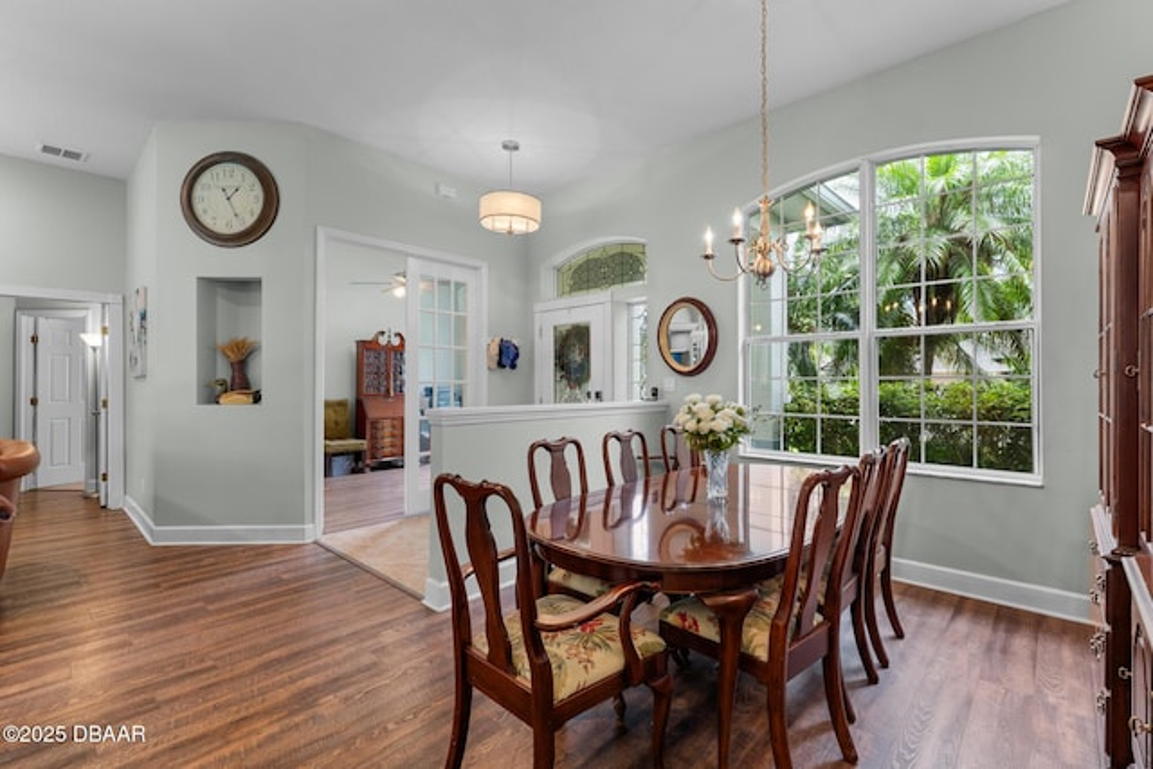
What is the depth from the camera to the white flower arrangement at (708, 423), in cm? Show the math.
Opposite edges: (674, 423), (750, 423)
Physical size across the view ≈ 33.1 cm
Apparent size = 750 - 674 = 76 px
Focal length ≈ 550 px
Depth = focal length × physical size / apparent size = 550 × 33.1 / 76 = 239.5 cm
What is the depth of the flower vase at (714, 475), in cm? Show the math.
Opposite edges: (716, 451), (716, 501)
Physical size across the view ≈ 22.4 cm
Apparent size = 501 - 451 = 50 px
Depth = focal length × physical size / apparent size = 550 × 22.4 / 50 = 246.4 cm
